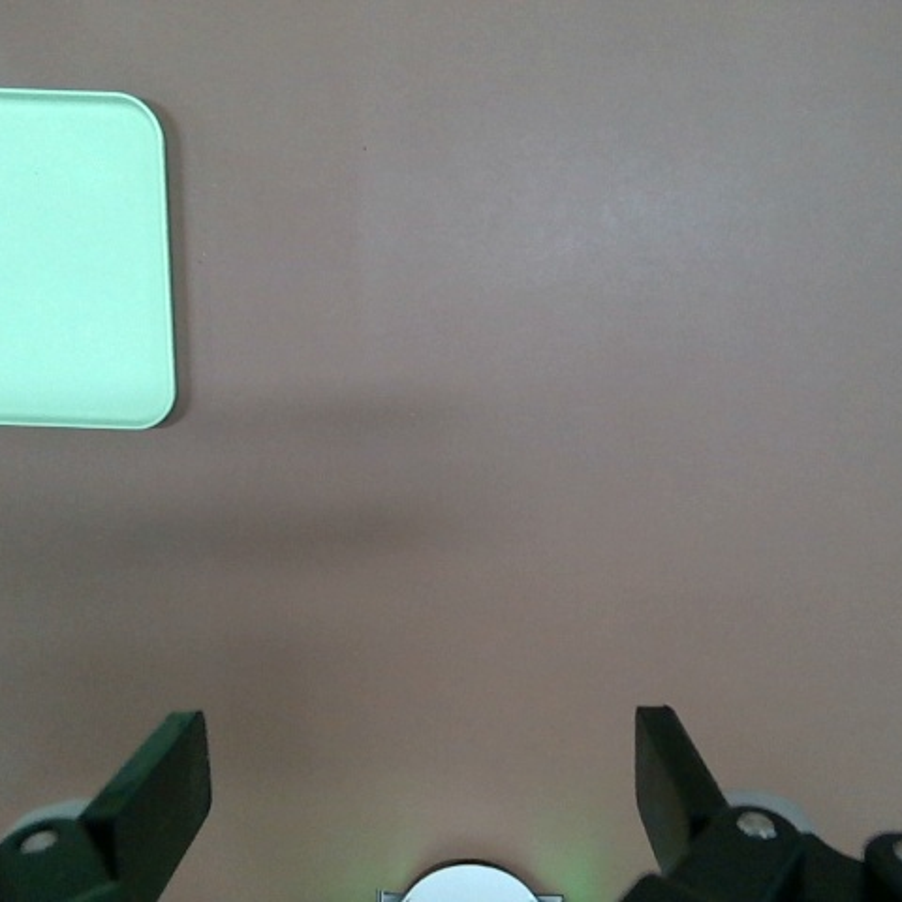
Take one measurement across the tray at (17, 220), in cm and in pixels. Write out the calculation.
Real size ≈ 26.7 cm
Edge pixels: (19, 91), (19, 423)
Size in pixels = 423 - 91 = 332 px
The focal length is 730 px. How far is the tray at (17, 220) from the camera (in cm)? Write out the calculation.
Distance from the camera = focal length * real size / size in pixels = 730 * 26.7 / 332 = 58.7 cm
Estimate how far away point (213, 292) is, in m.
0.60
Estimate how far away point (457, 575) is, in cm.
64.3
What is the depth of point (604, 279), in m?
0.59
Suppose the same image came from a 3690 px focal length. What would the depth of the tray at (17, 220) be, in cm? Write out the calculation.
Distance from the camera = focal length * real size / size in pixels = 3690 * 26.7 / 332 = 296.8 cm
